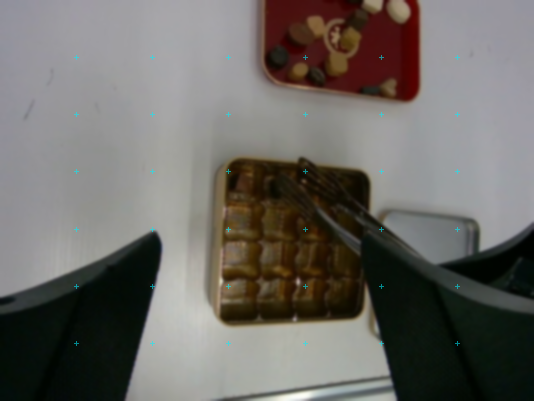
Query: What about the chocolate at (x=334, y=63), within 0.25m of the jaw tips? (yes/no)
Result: no
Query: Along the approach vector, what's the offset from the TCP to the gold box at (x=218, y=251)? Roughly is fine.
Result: Still 0.10m.
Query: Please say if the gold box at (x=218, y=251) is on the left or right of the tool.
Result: From what I can see, left.
